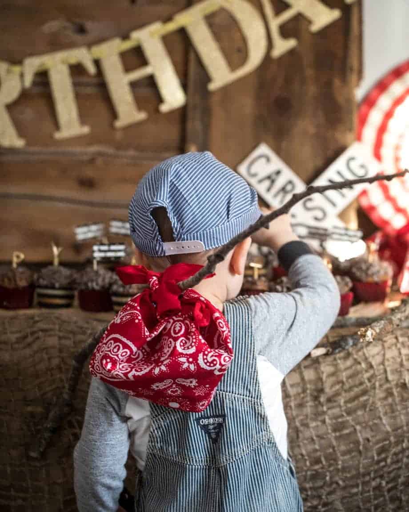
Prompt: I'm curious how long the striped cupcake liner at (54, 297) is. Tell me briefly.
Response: 0.06 m, roughly.

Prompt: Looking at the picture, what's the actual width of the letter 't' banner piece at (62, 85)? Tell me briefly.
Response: Looks like 0.14 m.

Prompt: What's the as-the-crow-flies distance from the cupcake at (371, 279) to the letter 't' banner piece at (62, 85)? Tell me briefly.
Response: approx 0.71 m

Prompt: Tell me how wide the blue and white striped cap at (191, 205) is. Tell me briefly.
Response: About 0.15 m, judging by the image.

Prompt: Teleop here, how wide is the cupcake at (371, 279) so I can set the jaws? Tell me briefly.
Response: Looks like 0.07 m.

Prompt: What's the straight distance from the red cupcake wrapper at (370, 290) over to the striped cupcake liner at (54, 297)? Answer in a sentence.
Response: It comes to 0.55 m.

